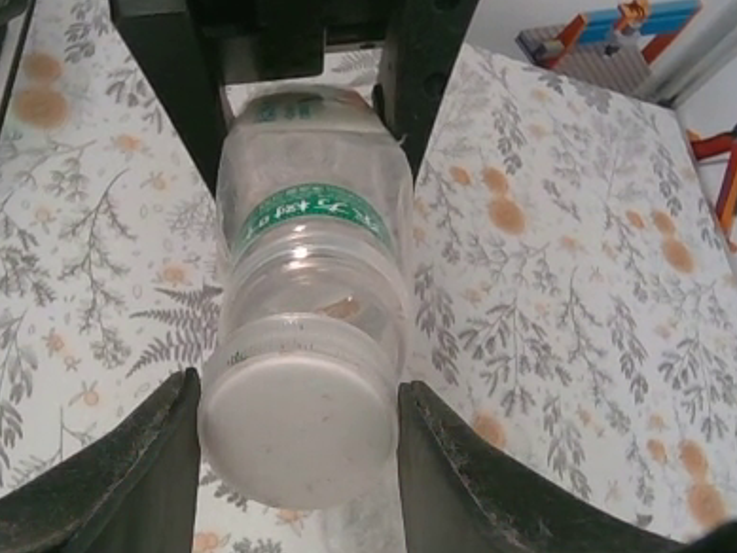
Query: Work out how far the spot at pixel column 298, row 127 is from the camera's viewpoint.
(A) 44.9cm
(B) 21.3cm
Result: (B) 21.3cm
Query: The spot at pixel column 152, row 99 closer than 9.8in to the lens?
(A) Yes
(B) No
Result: (B) No
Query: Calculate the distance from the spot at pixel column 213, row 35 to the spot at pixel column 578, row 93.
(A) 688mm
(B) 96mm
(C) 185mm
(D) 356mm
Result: (A) 688mm
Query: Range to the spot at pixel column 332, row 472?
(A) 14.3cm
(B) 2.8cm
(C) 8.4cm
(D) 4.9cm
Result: (A) 14.3cm
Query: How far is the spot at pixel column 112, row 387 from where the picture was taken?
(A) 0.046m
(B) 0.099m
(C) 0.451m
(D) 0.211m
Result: (C) 0.451m
